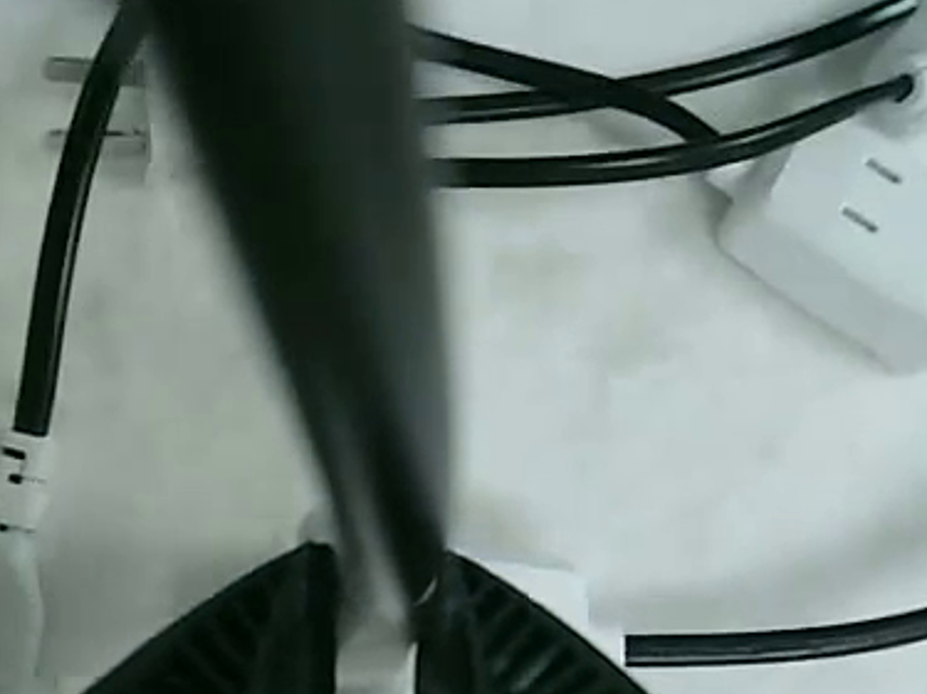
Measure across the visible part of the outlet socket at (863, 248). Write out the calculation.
Real size ~ 3.4 cm
Endpoints: (814, 319), (921, 165)
Size in pixels = sqrt((921 - 814)**2 + (319 - 165)**2) = 188 px
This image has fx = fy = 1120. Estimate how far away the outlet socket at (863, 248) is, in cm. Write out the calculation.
Depth = focal length * real size / size in pixels = 1120 * 3.4 / 188 = 20.3 cm
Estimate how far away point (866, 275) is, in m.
0.200
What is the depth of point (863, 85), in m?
0.220
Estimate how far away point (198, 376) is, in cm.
19.1
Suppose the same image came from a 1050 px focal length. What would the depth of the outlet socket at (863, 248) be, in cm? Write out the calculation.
Depth = focal length * real size / size in pixels = 1050 * 3.4 / 188 = 19.0 cm
